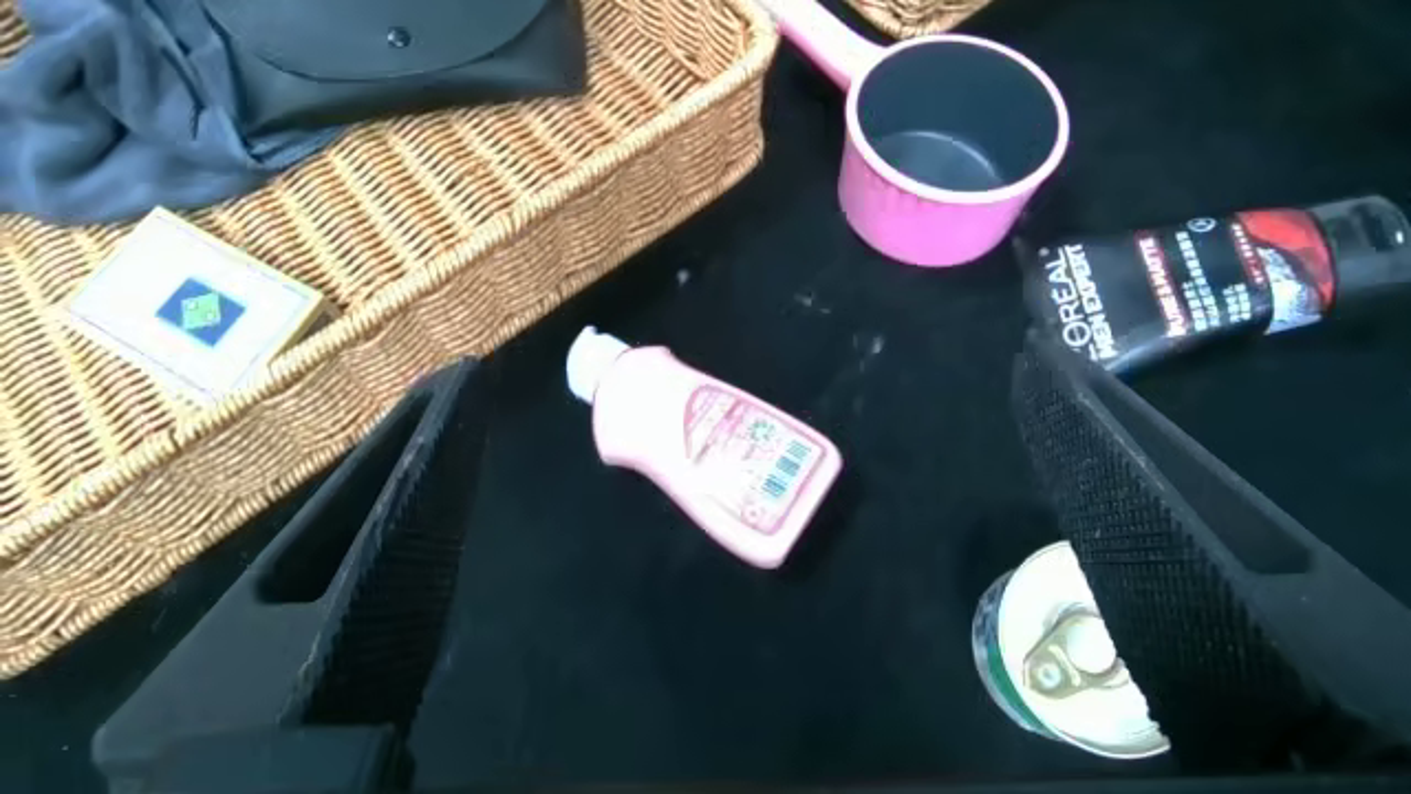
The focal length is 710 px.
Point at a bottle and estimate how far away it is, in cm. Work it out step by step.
Pixel: (741, 464)
Edge pixels: (567, 361), (811, 516)
Apparent span = sqrt((811 - 567)^2 + (516 - 361)^2) = 289 px
Actual span ≈ 11.1 cm
Distance = focal length * actual span / apparent span = 710 * 11.1 / 289 = 27.3 cm
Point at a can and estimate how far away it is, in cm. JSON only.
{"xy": [1054, 676], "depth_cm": 22.4}
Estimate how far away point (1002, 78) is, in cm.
30.5
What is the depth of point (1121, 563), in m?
0.09
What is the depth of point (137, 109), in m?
0.32
